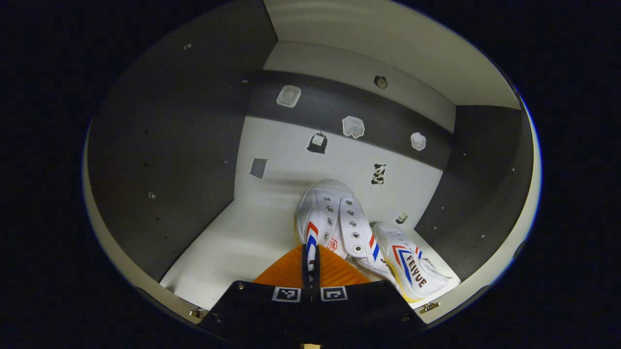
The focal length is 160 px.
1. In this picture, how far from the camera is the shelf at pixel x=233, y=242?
20.3 cm
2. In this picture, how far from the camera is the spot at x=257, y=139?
26.8 cm
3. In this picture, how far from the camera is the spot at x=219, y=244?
18.8 cm
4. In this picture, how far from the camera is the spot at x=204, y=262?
14.0 cm
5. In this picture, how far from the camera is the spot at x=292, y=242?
24.8 cm
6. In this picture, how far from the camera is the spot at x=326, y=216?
16.6 cm
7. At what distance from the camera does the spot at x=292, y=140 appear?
27.1 cm
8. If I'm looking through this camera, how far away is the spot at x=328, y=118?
25.8 cm
